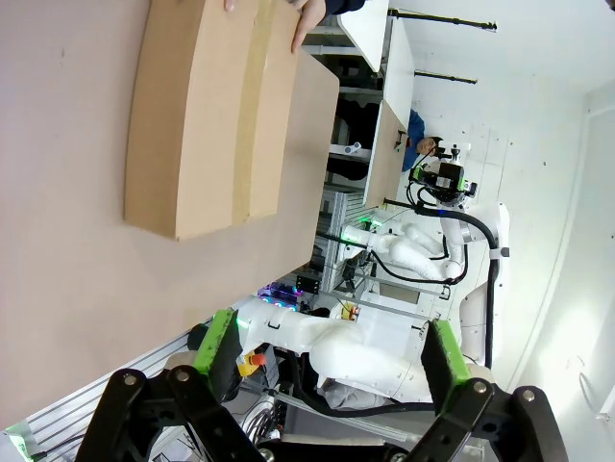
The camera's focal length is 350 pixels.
Give the depth of the spot at [311, 20] relative to the camera. Give it in feet. Format: JSON
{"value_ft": 1.6}
How far is the spot at [572, 164] from where the picture was taken, in feet? Format: JSON
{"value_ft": 9.3}
Measure the spot at [311, 20] to the spot at [507, 138], straight line. Give it in feet. Format: JSON
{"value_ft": 11.1}
is the spot at [384, 109] further away than 4.5 feet from cam
Format: JSON
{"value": true}
